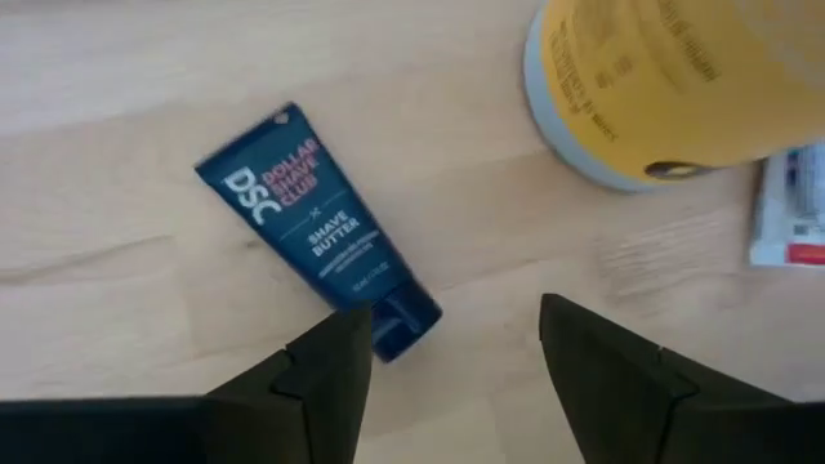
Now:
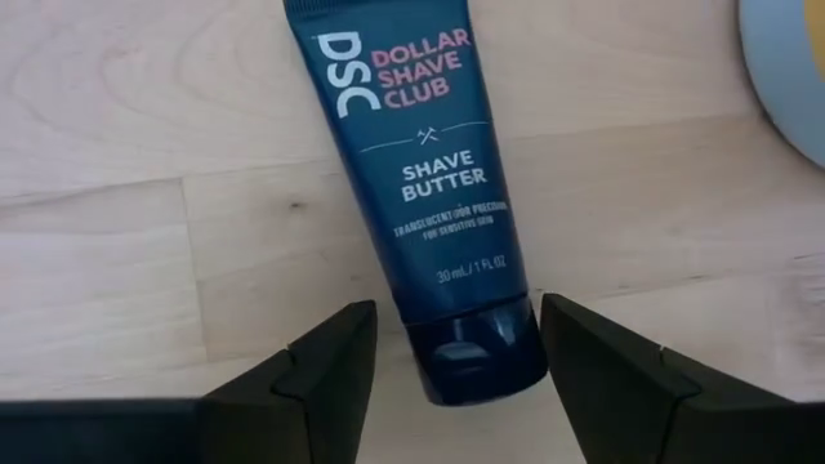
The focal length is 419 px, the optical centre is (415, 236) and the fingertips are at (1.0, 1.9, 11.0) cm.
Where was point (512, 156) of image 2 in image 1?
[375, 201]
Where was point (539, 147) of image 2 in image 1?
[393, 193]
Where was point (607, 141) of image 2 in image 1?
[441, 182]
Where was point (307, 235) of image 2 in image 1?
[260, 264]
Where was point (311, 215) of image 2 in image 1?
[261, 251]
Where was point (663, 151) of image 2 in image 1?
[483, 181]
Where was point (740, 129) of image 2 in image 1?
[540, 162]
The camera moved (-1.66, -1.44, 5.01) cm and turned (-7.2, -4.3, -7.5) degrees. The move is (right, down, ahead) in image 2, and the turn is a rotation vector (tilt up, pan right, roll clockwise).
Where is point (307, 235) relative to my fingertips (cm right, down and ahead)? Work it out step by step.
In image 1: (260, 264)
Lens distortion: small
With the camera's turn undone = (260, 264) rotated by (7.2, 4.3, 7.5) degrees = (296, 193)
Disparity in y = 193 - 235 = -42 px
Pixels from centre = 193 - 236 = -43 px
Depth = (focal length * move down - pixels from centre * move ahead) / disparity = (419 * (-1.44) - (-43) * 5.01) / (-42) = (-603.36 - (-215.43)) / (-42) = -387.93 / (-42) = 9.2 cm
Right of the camera = (x - centre x) * depth / focal length = (307 - 415) * 9.2 / 419 = -2.4 cm
Down from the camera = (y - centre y) * depth / focal length = (235 - 236) * 9.2 / 419 = 0.0 cm
From the fingertips = (right, down, depth) - fingertips = (-2.4, 0.0, 9.2) - (1.0, 1.9, 11.0) = (-3.4, -1.9, -1.8) cm
Between the fingers? no
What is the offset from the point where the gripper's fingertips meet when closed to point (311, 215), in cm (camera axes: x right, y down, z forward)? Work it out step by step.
In image 1: (261, 251)
Lens distortion: small
With the camera's turn undone = (261, 251) rotated by (7.2, 4.3, 7.5) degrees = (298, 181)
Disparity in y = 181 - 215 = -34 px
Pixels from centre = 181 - 236 = -55 px
Depth = (focal length * move down - pixels from centre * move ahead) / disparity = (419 * (-1.44) - (-55) * 5.01) / (-34) = (-603.36 - (-275.55)) / (-34) = -327.81 / (-34) = 9.6 cm
Right of the camera = (x - centre x) * depth / focal length = (311 - 415) * 9.6 / 419 = -2.4 cm
Down from the camera = (y - centre y) * depth / focal length = (215 - 236) * 9.6 / 419 = -0.5 cm
From the fingertips = (right, down, depth) - fingertips = (-2.4, -0.5, 9.6) - (1.0, 1.9, 11.0) = (-3.4, -2.4, -1.4) cm
Between the fingers? no
